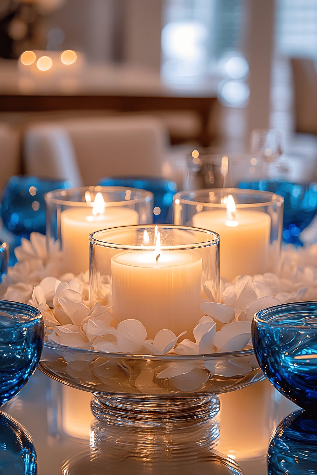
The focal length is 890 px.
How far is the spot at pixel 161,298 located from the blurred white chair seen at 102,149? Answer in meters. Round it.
2.04
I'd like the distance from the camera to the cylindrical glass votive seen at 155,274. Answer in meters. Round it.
0.93
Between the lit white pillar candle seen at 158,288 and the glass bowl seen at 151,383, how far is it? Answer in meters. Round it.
0.11
